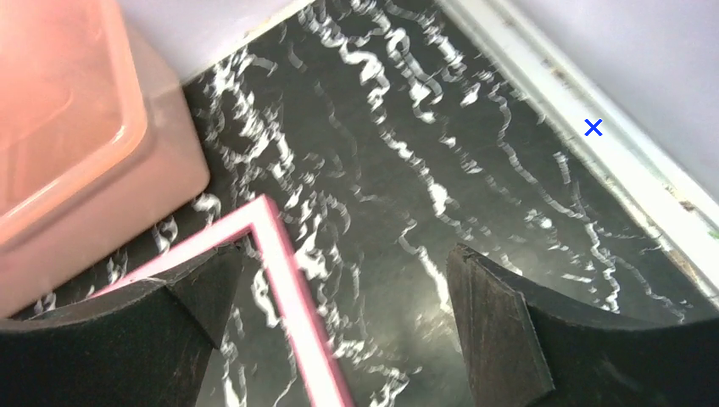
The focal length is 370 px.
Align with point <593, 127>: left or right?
right

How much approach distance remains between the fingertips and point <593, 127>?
approx. 6.1 in

